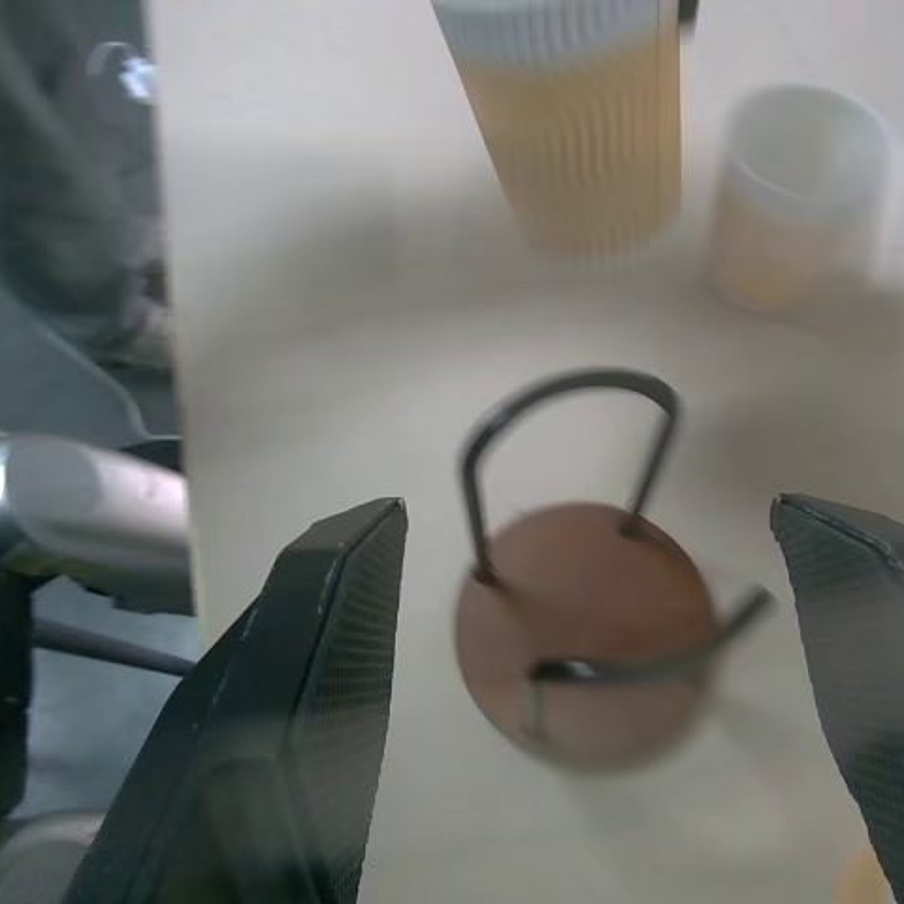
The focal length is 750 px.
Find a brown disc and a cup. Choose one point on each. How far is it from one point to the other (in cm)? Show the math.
Brown disc: at (581, 592), depth ≈ 30.4 cm
Cup: at (807, 149), depth ≈ 34.1 cm
Offset in the image plane ≈ 22.4 cm
Depth offset = 34.1 - 30.4 = 3.7 cm
Distance = √(offset in the image plane² + depth offset²) = √(22.4² + 3.7²) = 22.7 cm
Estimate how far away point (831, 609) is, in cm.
8.6
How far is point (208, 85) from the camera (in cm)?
44.7
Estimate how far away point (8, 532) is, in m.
0.44
